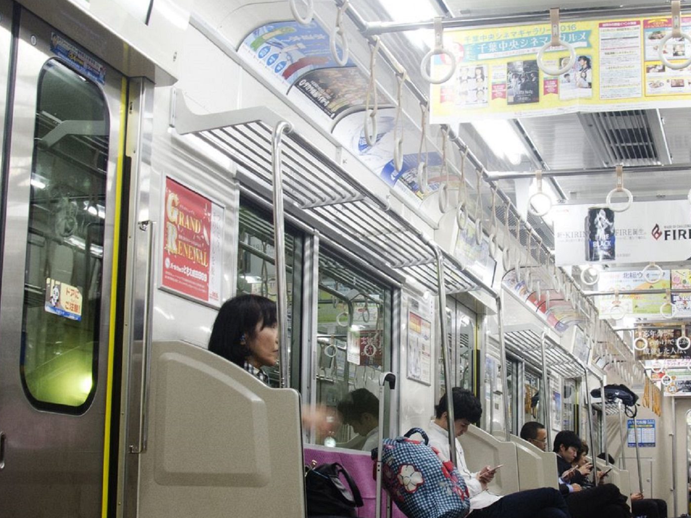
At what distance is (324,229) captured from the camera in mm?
7051

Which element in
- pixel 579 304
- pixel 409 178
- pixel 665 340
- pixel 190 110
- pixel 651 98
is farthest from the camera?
pixel 665 340

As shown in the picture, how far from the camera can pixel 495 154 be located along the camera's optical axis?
10325 mm

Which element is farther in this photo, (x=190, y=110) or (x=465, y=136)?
(x=465, y=136)

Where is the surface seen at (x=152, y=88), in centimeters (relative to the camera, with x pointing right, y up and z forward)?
(-77, 68, 463)

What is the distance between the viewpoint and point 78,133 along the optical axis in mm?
4219

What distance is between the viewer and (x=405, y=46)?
8.07 m

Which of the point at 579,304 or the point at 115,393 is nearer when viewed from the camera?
the point at 115,393

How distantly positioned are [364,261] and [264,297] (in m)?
2.82

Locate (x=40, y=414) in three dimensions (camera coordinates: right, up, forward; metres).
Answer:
(-1.01, -0.52, 3.84)

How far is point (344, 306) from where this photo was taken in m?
7.71

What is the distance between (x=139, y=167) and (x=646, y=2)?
397 centimetres

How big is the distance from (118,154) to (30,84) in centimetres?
55

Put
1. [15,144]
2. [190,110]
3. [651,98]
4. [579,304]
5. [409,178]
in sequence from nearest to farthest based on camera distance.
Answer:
[15,144] < [190,110] < [651,98] < [409,178] < [579,304]

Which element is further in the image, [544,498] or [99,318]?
[544,498]

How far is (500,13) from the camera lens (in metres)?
7.24

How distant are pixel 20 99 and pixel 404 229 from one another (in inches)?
135

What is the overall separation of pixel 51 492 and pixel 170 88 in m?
1.84

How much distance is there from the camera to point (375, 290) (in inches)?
333

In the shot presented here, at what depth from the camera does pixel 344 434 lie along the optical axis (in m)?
7.48

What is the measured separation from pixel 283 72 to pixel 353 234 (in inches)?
47.5

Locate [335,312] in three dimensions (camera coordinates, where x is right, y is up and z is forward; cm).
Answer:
(-7, -35, 752)

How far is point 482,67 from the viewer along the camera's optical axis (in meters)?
6.55
